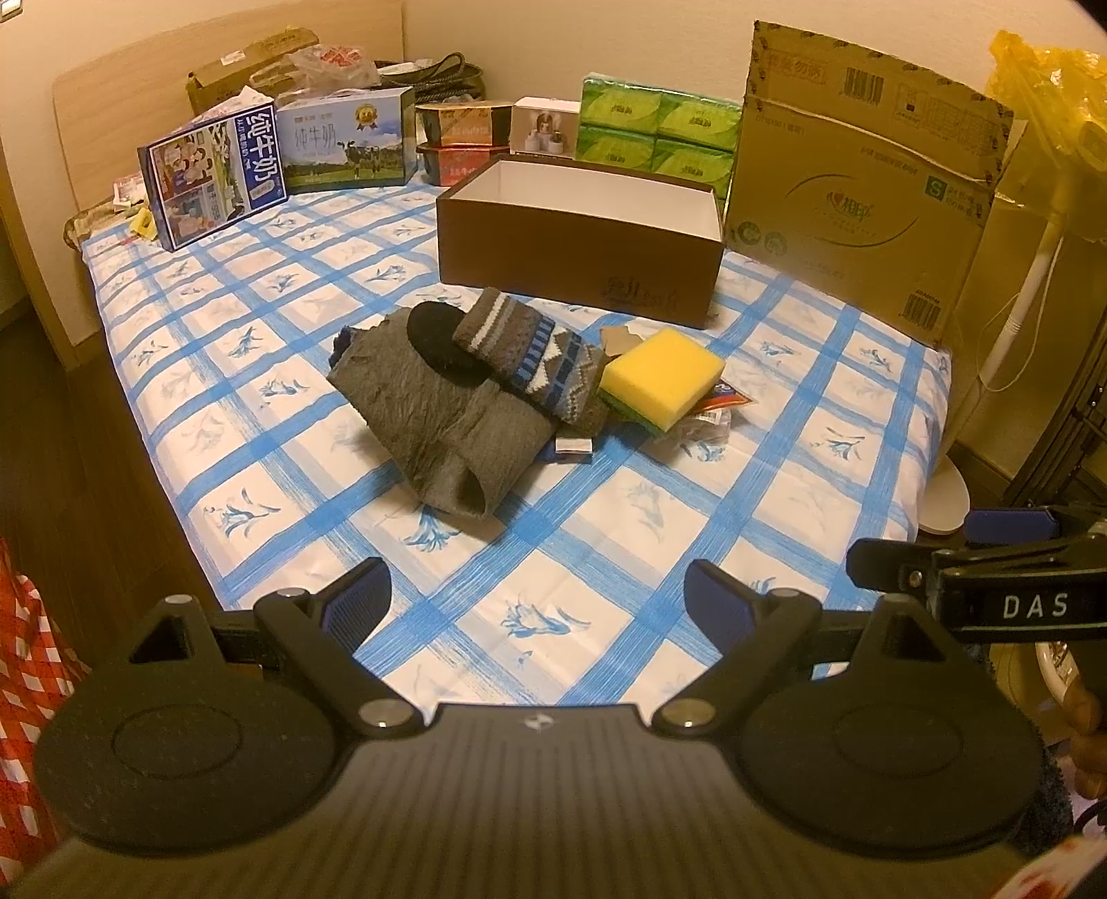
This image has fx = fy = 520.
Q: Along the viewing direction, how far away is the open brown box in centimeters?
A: 57.1 cm
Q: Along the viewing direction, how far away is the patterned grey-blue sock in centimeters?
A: 42.2 cm
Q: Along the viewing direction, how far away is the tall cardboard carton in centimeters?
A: 57.9 cm
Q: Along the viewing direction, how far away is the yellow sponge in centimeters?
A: 42.4 cm
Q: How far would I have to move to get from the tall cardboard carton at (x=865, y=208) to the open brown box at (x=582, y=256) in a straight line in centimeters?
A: 43.8 cm
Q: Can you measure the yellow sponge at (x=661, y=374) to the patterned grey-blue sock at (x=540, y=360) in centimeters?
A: 10.2 cm
